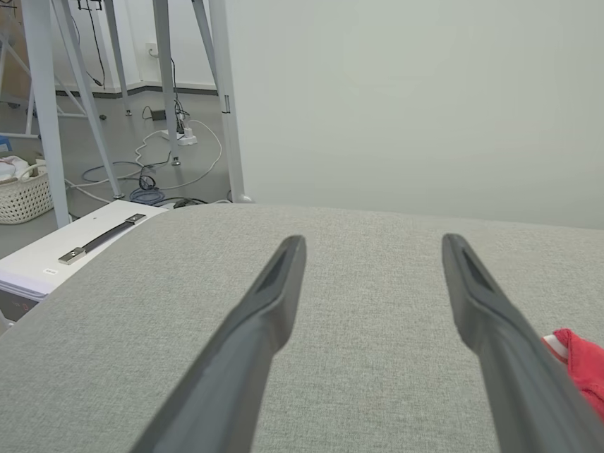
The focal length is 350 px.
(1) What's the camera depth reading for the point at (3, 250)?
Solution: Roughly 109.1 centimeters
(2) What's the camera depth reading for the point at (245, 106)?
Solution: Roughly 69.1 centimeters
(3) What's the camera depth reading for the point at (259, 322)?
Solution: Roughly 7.7 centimeters
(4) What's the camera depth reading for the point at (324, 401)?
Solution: Roughly 23.4 centimeters
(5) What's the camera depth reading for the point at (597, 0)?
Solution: Roughly 45.3 centimeters
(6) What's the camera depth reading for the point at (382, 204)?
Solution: Roughly 72.4 centimeters
